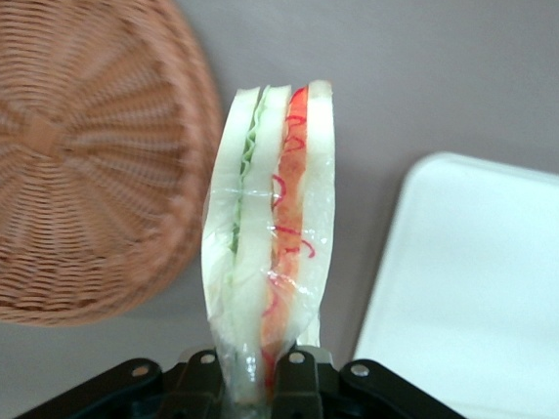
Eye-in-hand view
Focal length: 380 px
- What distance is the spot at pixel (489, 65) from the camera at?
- Close to 0.30 metres.
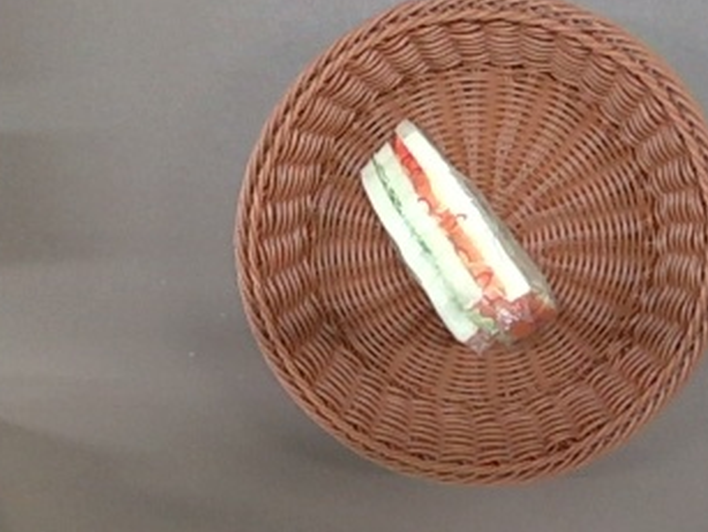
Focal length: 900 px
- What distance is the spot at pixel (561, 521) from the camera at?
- Close to 0.60 metres.
